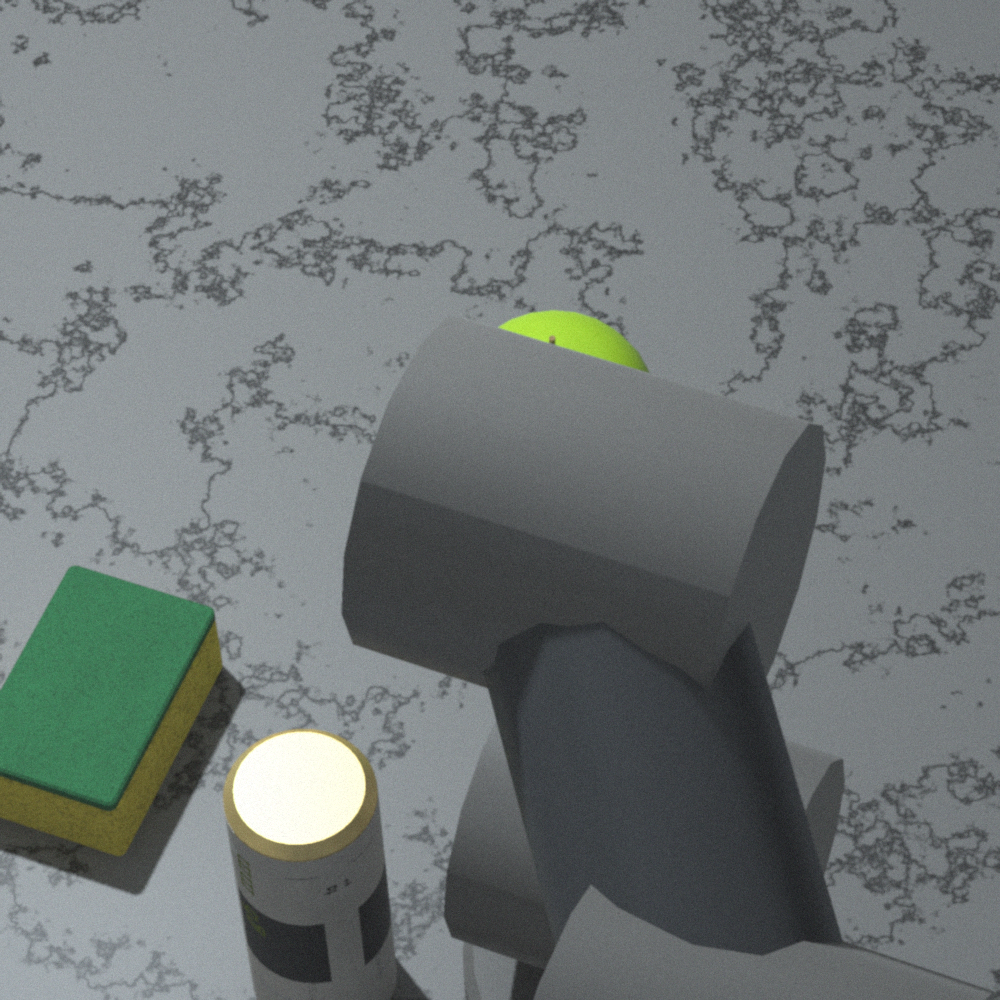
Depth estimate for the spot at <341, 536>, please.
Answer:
It's about 1.54 m away.
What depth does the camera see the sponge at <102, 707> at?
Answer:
Somewhere near 1.45 m.
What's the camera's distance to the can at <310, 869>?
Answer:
The camera is 1.30 m from the can at <310, 869>.
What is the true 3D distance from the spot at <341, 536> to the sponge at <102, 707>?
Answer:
I get 0.14 m.
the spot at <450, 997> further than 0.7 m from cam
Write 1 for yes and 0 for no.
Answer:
1
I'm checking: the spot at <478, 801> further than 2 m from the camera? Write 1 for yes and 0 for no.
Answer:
0
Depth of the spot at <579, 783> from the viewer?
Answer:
1.05 m or so.
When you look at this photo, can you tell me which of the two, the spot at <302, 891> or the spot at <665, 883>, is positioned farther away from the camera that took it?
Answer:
The spot at <302, 891> is further away.
